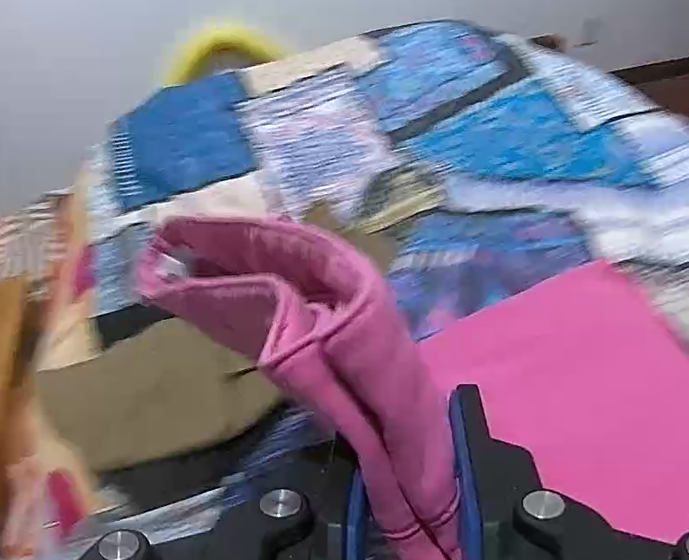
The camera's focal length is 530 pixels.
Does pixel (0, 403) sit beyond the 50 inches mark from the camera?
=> No
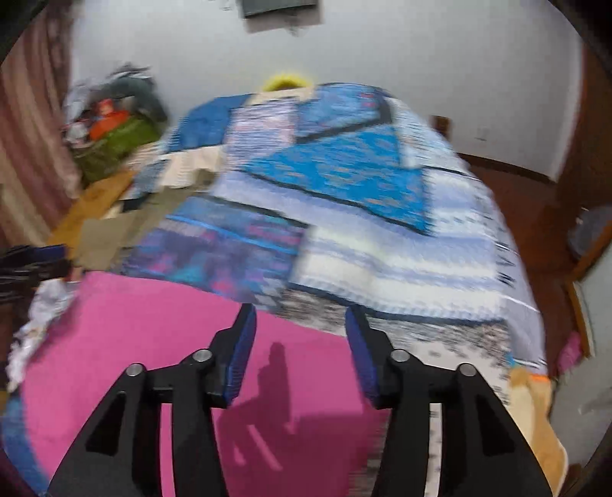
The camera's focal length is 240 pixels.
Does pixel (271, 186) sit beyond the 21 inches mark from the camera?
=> No
